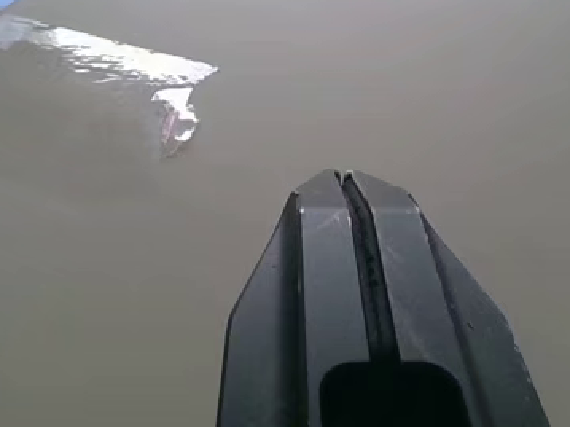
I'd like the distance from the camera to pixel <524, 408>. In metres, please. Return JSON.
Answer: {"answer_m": 0.06}
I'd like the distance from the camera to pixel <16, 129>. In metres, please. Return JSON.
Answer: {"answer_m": 0.17}
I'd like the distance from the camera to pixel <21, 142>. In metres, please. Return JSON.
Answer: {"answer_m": 0.16}
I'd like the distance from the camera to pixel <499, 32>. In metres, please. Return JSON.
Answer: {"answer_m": 0.22}
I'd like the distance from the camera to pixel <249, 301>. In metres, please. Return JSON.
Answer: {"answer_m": 0.07}
